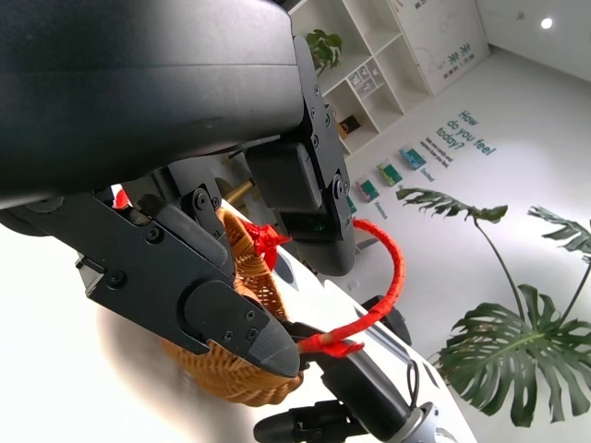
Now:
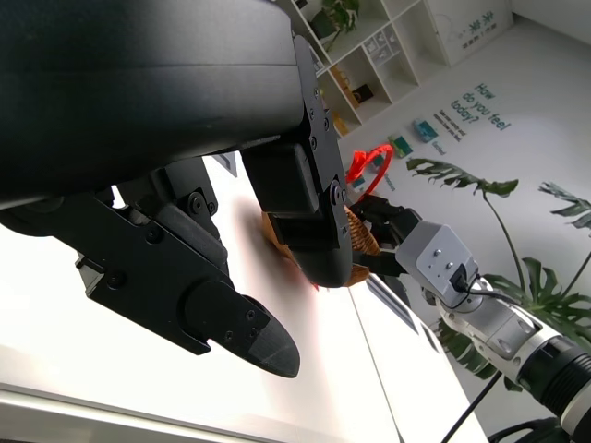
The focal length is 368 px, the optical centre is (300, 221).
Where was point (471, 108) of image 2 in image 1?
[456, 135]
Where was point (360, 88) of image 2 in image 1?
[347, 119]
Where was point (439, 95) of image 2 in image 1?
[424, 124]
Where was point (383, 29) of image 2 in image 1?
[366, 64]
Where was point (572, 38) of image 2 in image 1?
[546, 66]
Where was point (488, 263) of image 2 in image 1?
[485, 292]
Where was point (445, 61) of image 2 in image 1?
[428, 91]
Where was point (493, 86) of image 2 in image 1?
[475, 112]
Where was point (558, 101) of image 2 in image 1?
[539, 126]
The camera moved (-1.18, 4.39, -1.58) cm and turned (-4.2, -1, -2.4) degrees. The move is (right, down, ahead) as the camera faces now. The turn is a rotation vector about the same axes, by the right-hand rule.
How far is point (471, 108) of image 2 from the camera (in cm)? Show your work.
Same point in image 1: (456, 135)
Lens distortion: small
Corrected for the turn = (456, 135) rotated by (4.2, 1, 2.4) degrees = (471, 112)
Shift in y = 112 - 108 = 4 px, too small to triangulate
Estimated depth: about 300.9 cm
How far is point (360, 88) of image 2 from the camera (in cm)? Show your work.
Same point in image 1: (347, 119)
Lens distortion: small
Corrected for the turn = (347, 119) rotated by (4.2, 1, 2.4) degrees = (360, 91)
Shift in y = 91 - 88 = 3 px, too small to triangulate
Estimated depth: about 349.9 cm
